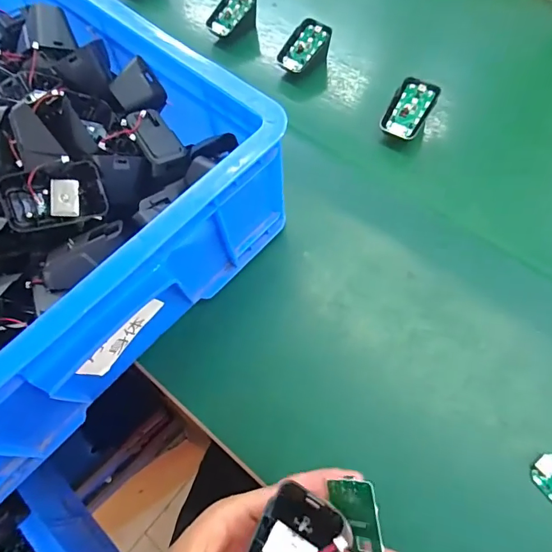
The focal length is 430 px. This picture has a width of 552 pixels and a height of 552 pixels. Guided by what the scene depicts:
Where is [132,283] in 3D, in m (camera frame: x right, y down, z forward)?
(-0.097, 0.005, 0.291)

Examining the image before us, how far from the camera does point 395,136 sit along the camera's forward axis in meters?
0.475

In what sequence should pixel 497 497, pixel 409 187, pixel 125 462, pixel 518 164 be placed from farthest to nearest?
pixel 518 164 → pixel 125 462 → pixel 409 187 → pixel 497 497

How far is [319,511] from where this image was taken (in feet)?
0.835

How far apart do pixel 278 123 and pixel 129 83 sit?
0.553 ft

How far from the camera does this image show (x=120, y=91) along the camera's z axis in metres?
0.389

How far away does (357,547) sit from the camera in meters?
0.261

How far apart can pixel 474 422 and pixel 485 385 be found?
0.032m

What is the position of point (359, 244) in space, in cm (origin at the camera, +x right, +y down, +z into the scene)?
(8.4, -3.1, 43.5)

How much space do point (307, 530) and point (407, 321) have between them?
0.674 feet

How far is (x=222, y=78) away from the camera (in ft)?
1.129

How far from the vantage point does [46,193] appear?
339mm

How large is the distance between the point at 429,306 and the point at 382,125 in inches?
8.34

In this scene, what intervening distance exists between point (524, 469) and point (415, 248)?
8.15 inches

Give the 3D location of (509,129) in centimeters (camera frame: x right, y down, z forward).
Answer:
(42.9, -27.0, 79.5)

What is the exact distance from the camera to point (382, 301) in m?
0.403

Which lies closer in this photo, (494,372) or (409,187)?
(494,372)

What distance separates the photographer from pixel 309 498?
25.6cm

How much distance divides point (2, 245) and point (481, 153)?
837 mm

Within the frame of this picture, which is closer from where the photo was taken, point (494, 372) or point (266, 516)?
point (266, 516)

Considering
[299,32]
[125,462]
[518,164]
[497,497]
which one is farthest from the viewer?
[518,164]

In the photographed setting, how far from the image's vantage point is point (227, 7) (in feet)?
1.890

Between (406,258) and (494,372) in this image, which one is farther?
(406,258)
